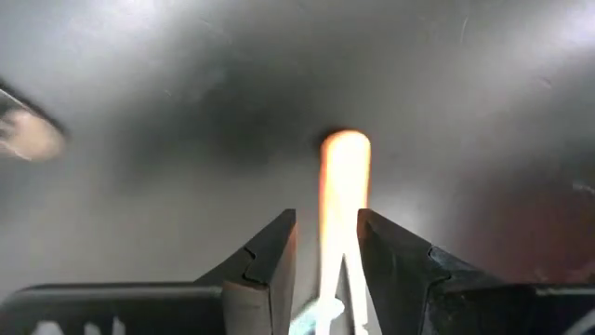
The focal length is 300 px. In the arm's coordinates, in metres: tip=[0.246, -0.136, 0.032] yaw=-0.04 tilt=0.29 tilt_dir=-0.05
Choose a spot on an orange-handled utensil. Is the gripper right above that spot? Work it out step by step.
Orange-handled utensil: at (344, 177)
Going straight down, the gripper lands at: (298, 183)
Offset right in the picture ≈ 0.019 m
Offset up in the picture ≈ 0.005 m
Picture right, in the arm's axes = (cos(yaw), sin(yaw)) = (cos(-0.04), sin(-0.04)) = (0.999, -0.040)
Picture up, in the arm's axes = (-sin(yaw), cos(yaw)) = (0.040, 0.999)
Move = offset right × picture right + offset up × picture up = 0.019 × (0.999, -0.040) + 0.005 × (0.040, 0.999) = (0.019, 0.004) m
New position = tip + move = (0.246, -0.136) + (0.019, 0.004) = (0.265, -0.132) m
Distance to move = √(0.019² + 0.004²) = 0.019 m
Lined up (within 0.02 m)? 0.019 < 0.02, so yes
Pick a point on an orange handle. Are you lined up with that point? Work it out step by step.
Orange handle: at (343, 223)
Going straight down, the gripper lands at: (298, 183)
Offset right in the picture ≈ 0.020 m
Offset up in the picture ≈ -0.020 m
Picture right, in the arm's axes = (cos(yaw), sin(yaw)) = (cos(-0.04), sin(-0.04)) = (0.999, -0.040)
Picture up, in the arm's axes = (-sin(yaw), cos(yaw)) = (0.040, 0.999)
Move = offset right × picture right + offset up × picture up = 0.020 × (0.999, -0.040) + (-0.020) × (0.040, 0.999) = (0.019, -0.021) m
New position = tip + move = (0.246, -0.136) + (0.019, -0.021) = (0.265, -0.157) m
Distance to move = √(0.019² + (-0.021)²) = 0.028 m
Lined up (within 0.02 m)? 0.028 ≥ 0.02, so no
